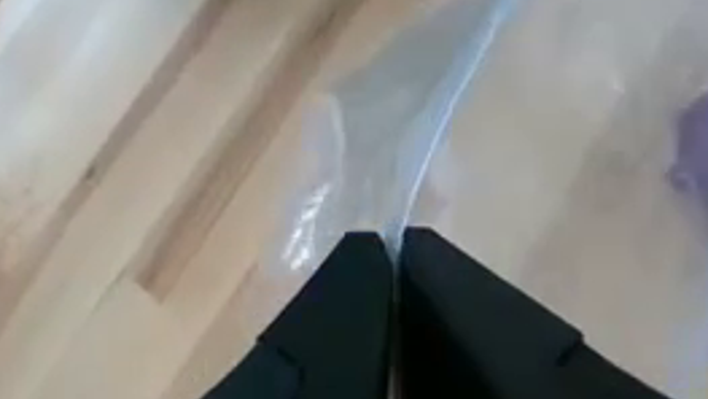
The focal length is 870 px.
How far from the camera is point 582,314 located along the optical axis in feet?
0.762

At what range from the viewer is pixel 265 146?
0.292 metres

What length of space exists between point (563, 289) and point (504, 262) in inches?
0.68

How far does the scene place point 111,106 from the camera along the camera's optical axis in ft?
1.078

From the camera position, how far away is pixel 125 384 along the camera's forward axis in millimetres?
284

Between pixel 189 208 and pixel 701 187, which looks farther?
pixel 189 208

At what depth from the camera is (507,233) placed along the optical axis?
24.7 centimetres

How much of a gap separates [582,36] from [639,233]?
0.063 m

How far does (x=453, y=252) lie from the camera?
3.94 inches

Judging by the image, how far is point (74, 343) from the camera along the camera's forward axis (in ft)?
0.976

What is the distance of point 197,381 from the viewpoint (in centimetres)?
27.3

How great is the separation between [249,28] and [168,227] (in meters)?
0.078

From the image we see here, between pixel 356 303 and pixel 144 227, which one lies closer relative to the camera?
pixel 356 303

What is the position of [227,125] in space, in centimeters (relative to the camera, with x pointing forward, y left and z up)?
(30.2, 4.5, 2.6)

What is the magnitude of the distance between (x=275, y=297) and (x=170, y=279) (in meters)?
0.042

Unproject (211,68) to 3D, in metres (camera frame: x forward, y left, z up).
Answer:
(0.314, 0.053, 0.048)
